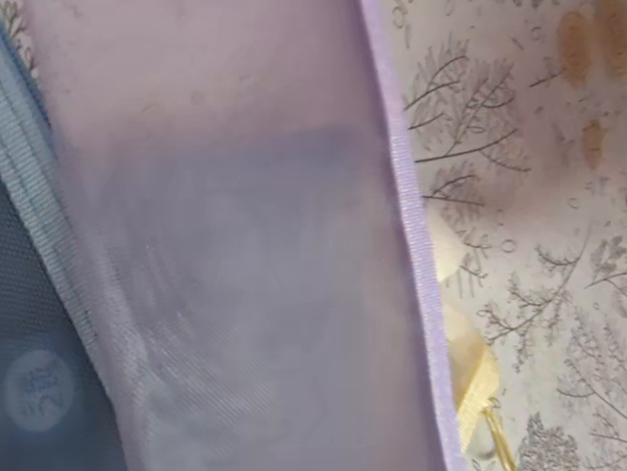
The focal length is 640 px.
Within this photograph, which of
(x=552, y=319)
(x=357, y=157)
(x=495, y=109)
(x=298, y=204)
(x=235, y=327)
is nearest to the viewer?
(x=235, y=327)

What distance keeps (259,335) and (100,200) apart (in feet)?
0.181

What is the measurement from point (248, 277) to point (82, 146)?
54mm

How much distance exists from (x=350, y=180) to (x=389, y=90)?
3.4cm

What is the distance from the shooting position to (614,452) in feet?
1.062

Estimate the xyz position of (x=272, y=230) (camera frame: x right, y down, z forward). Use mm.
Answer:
(-12, -1, 172)

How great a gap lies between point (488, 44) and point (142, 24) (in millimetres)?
152

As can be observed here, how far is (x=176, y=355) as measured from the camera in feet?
0.480

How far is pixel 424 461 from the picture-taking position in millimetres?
217

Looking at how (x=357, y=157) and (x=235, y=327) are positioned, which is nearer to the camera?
(x=235, y=327)

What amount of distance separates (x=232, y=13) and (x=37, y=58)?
0.188 feet

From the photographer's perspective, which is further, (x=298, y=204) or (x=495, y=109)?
(x=495, y=109)

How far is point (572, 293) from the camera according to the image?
30.1cm

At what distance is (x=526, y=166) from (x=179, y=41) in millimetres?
165

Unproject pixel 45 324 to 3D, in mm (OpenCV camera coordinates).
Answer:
(-55, 17, 122)

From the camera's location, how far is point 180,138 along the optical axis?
15.2 centimetres

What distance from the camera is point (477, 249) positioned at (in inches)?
9.83

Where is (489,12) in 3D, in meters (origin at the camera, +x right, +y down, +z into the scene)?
(0.057, -0.074, 0.264)

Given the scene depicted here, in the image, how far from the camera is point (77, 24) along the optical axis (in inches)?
5.24

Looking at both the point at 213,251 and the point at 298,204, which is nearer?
the point at 213,251

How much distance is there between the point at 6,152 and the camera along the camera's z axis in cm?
11.8

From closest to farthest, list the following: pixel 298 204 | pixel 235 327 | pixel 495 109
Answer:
1. pixel 235 327
2. pixel 298 204
3. pixel 495 109

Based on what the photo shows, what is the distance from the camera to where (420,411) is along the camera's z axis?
216 mm
